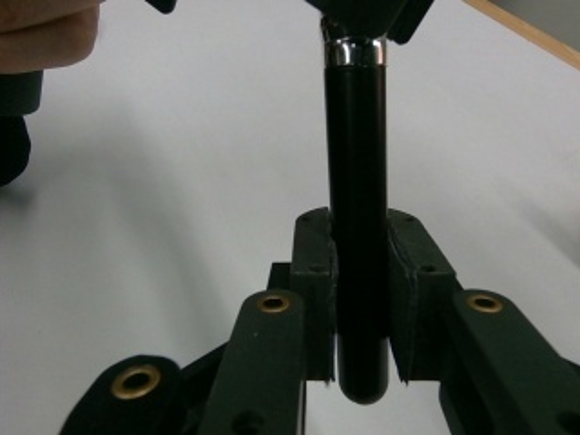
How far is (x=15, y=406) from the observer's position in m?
0.156

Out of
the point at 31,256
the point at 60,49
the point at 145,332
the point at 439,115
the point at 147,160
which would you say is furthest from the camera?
the point at 439,115

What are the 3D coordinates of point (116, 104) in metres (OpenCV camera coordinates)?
(-0.122, -0.081, 0.289)

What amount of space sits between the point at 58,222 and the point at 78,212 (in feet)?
0.034

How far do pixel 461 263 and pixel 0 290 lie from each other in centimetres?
22.8

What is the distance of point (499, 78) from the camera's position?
35.6 cm

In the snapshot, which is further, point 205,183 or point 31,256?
point 205,183

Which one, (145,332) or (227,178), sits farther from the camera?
(227,178)

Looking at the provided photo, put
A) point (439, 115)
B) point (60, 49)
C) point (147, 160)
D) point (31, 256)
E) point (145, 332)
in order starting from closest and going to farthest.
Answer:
point (60, 49), point (145, 332), point (31, 256), point (147, 160), point (439, 115)

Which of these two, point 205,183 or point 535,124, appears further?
point 535,124

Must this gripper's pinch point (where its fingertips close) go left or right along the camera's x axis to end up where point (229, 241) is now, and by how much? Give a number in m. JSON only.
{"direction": "left", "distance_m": 0.049}

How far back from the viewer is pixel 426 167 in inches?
10.36

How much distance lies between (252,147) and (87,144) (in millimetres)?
103

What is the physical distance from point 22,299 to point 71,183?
0.247 ft

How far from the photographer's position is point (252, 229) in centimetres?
22.0

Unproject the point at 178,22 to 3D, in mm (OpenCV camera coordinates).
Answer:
(-105, -185, 380)

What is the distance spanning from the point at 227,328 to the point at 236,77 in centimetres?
21.9

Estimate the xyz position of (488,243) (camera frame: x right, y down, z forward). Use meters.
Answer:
(0.116, 0.015, 0.221)

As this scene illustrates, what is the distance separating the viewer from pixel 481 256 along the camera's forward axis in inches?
8.46

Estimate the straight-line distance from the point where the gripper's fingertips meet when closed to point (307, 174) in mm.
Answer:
145

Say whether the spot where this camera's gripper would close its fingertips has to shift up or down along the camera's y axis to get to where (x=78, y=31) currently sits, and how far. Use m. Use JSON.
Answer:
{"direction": "up", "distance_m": 0.068}

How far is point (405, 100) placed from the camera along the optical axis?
1.046ft

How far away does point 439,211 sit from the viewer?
0.237 m

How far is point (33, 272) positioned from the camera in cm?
19.5

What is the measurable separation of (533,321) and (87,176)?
25.8cm

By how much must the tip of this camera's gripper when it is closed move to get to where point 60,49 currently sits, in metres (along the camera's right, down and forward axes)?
(-0.091, -0.063, 0.021)

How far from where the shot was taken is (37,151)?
25.1 centimetres
